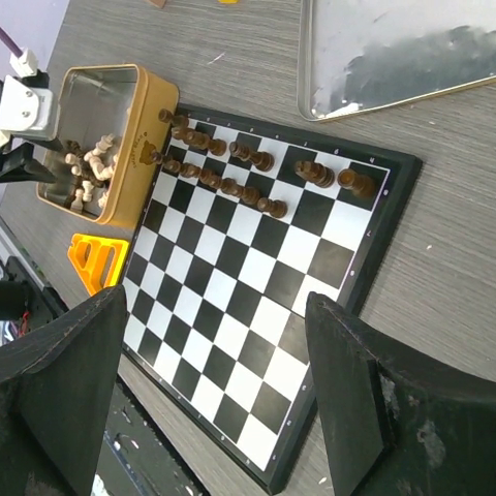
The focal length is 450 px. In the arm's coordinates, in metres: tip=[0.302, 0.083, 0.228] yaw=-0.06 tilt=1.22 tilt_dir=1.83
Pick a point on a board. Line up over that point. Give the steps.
Board: at (229, 264)
Going straight down, the gripper lands at: (420, 326)
Error right in the picture ≈ -0.159 m
Error up in the picture ≈ 0.061 m
Picture right, in the arm's axes = (cos(yaw), sin(yaw)) = (cos(-0.06), sin(-0.06)) = (0.998, -0.060)
Picture up, in the arm's axes = (-sin(yaw), cos(yaw)) = (0.060, 0.998)
Move = error right × picture right + error up × picture up = -0.159 × (0.998, -0.060) + 0.061 × (0.060, 0.998) = (-0.155, 0.070) m
New position = tip + move = (0.302, 0.083) + (-0.155, 0.070) = (0.147, 0.153) m
Length of the move = √((-0.155)² + 0.070²) = 0.170 m
Lined up already (within 0.02 m)? 0.170 ≥ 0.02, so no
